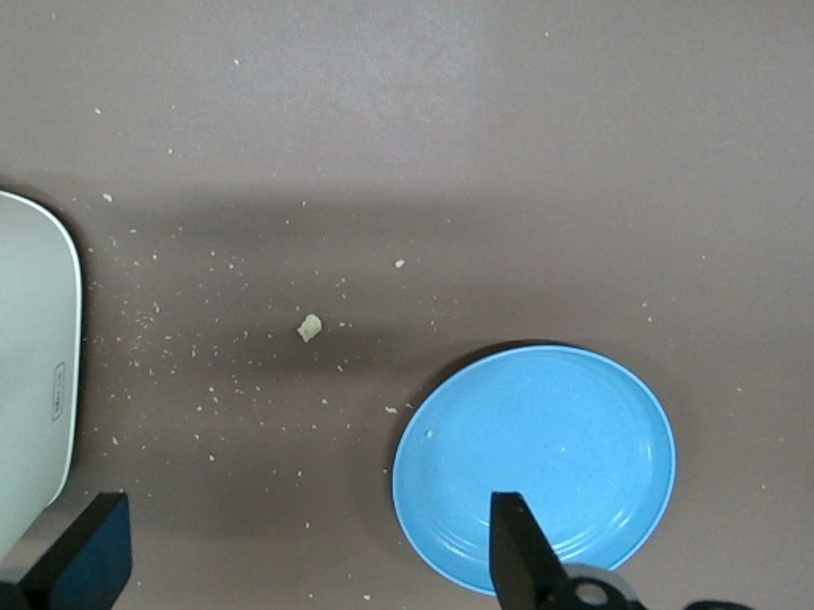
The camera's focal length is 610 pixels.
If this image were projected onto a see-through screen, is the blue plate at <554, 424> on the left or right for viewers on the projector's side?

right

To tow the blue plate at <554, 424> further from the centre of the photo, which side of it should the rope be tied to, right or left?

right

